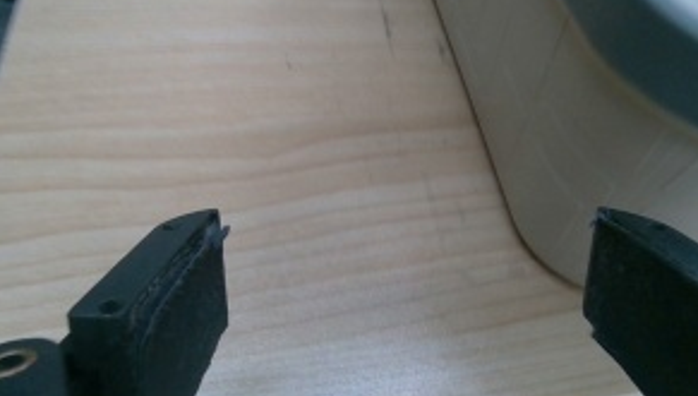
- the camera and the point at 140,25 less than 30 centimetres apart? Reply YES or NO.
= YES
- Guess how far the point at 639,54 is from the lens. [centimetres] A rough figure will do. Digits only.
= 9
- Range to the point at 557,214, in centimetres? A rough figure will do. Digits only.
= 14
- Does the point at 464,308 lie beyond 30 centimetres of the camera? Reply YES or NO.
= NO
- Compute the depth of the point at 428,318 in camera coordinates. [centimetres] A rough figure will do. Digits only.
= 15
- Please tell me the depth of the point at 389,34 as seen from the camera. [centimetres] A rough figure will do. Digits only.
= 22
